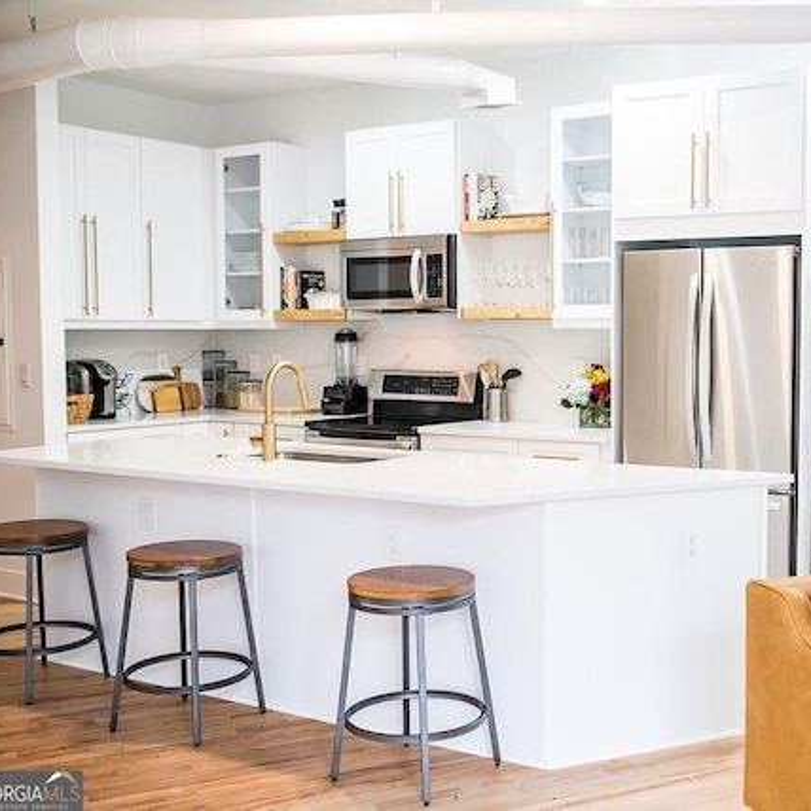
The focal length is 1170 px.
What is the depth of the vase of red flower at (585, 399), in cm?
592.2
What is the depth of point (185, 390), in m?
7.258
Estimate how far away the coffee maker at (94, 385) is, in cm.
655.1
